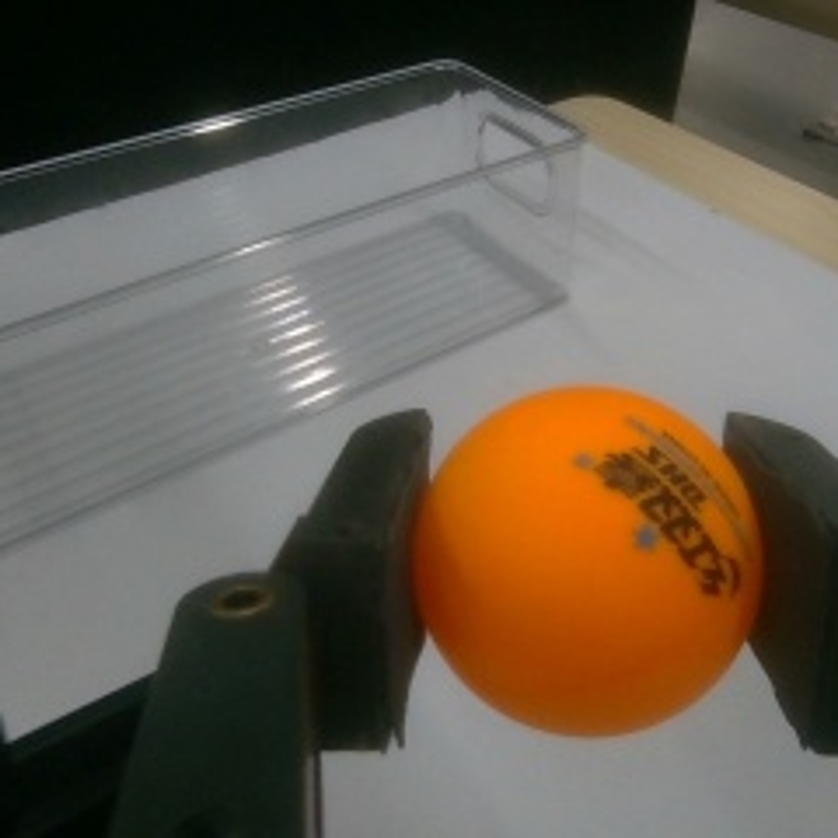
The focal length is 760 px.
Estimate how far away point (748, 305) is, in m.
0.33
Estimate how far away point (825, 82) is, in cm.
228.1
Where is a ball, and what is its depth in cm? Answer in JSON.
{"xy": [584, 528], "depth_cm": 7.2}
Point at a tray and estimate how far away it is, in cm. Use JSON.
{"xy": [50, 322], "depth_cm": 20.4}
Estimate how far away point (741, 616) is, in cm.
7.7
